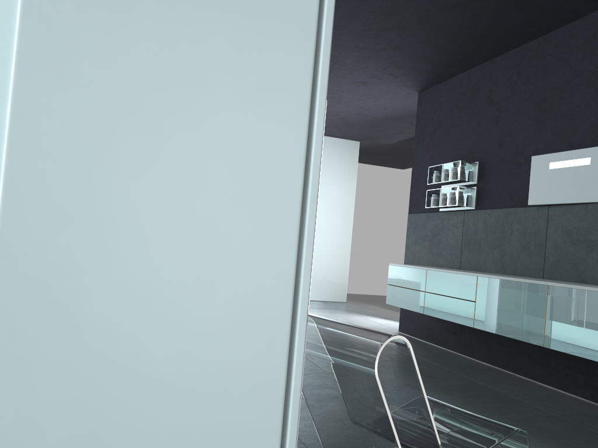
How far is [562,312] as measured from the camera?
4288 millimetres

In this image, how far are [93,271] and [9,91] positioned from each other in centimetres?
23

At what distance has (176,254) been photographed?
669 mm

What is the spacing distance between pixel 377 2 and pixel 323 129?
17.0 ft

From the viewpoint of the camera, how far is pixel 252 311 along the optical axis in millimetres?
703

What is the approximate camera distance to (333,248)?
39.1 feet

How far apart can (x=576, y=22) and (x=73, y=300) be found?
612 cm

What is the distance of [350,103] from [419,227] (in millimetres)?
2716

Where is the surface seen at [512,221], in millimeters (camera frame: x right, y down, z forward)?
(2451, -160, 5947)

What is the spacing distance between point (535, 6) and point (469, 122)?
192 cm

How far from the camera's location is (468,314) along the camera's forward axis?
541cm

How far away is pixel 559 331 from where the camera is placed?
4.29 m

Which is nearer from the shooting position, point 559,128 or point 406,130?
point 559,128

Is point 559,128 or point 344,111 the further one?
point 344,111

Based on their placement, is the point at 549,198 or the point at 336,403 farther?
the point at 549,198

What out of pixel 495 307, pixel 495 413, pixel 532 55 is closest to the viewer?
pixel 495 413

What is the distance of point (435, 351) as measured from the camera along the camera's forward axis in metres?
6.72

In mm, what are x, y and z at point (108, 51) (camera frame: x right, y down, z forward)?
(-236, -228, 641)

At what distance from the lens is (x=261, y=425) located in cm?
71

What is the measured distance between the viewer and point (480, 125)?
6.67m

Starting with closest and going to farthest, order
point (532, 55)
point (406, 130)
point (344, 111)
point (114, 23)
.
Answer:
point (114, 23) < point (532, 55) < point (344, 111) < point (406, 130)

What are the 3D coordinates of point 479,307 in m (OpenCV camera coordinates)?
(1.83, 0.74, 5.25)

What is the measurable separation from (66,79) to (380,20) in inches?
225
